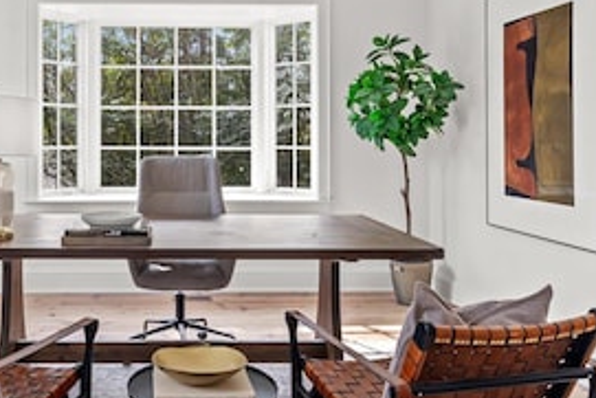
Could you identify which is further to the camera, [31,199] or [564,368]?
[31,199]

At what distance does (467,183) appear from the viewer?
472 cm

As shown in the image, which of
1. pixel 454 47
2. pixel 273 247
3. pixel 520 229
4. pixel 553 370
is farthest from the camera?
pixel 454 47

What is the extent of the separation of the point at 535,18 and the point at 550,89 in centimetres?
38

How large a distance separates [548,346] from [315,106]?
137 inches

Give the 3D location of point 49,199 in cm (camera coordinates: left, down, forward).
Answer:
(176, 0, 480)

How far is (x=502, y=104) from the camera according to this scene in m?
4.18

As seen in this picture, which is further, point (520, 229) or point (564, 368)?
point (520, 229)

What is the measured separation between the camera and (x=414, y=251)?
269 centimetres

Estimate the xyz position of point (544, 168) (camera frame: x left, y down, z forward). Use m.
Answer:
(-1.19, -0.17, 3.78)

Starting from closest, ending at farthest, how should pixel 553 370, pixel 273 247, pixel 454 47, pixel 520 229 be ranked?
pixel 553 370 < pixel 273 247 < pixel 520 229 < pixel 454 47

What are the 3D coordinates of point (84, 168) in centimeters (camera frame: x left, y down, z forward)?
(157, -22, 499)

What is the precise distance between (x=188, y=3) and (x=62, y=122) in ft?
4.10

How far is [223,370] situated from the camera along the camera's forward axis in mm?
1913

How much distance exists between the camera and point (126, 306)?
14.8 ft

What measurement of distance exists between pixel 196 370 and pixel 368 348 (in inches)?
82.8

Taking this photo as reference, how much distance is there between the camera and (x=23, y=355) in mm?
1747

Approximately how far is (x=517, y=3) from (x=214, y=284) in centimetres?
218

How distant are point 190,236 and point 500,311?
4.22 feet

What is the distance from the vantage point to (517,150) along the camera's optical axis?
159 inches

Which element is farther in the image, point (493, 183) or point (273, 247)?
point (493, 183)

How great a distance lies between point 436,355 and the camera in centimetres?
170

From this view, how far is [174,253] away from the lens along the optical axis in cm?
256
